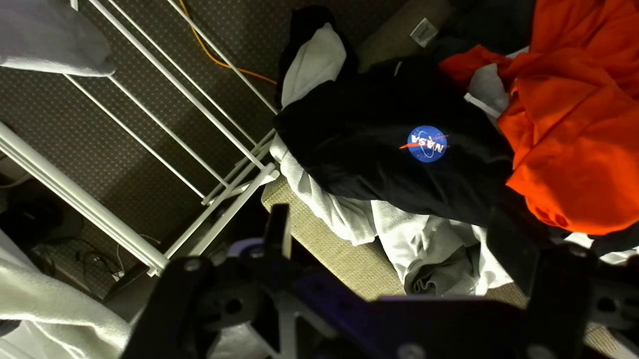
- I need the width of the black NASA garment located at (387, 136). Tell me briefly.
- It measures about 371 millimeters.
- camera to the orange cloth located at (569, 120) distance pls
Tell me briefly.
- It's roughly 490 millimeters from the lens.
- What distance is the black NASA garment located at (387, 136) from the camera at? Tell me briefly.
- 604 millimeters or so.
